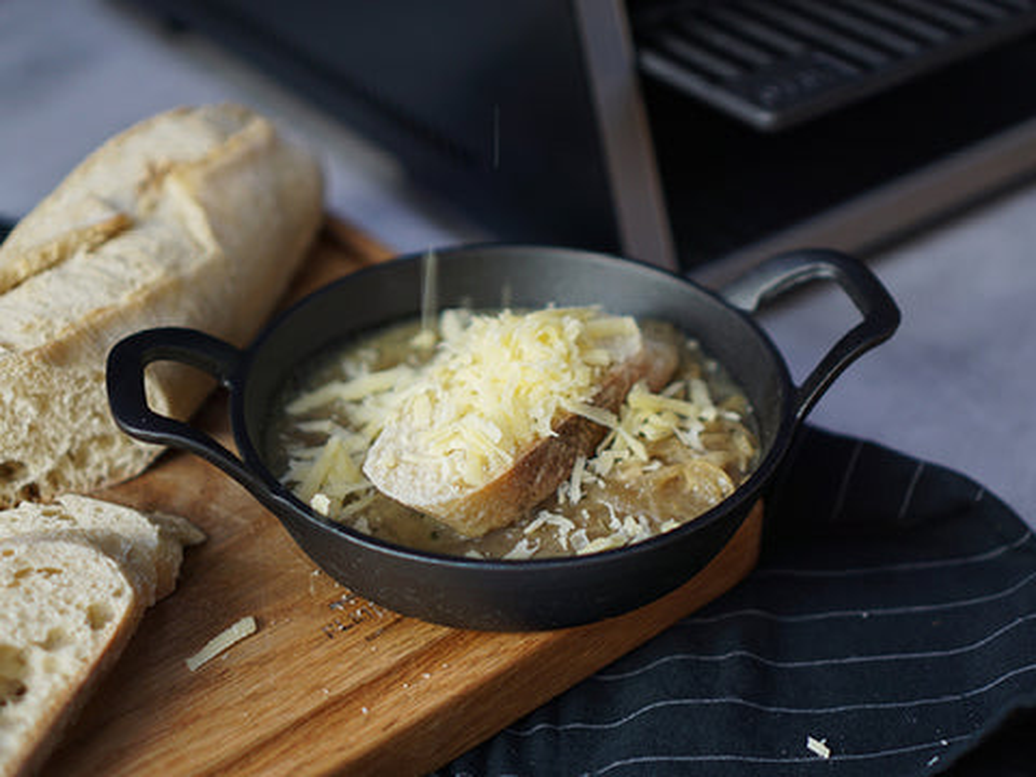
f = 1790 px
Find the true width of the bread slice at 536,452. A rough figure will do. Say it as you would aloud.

Five centimetres.

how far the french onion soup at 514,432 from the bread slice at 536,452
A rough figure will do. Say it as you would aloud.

One centimetre.

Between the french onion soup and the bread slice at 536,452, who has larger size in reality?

The french onion soup.

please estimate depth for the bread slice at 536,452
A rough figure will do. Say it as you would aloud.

Fifty-four centimetres.

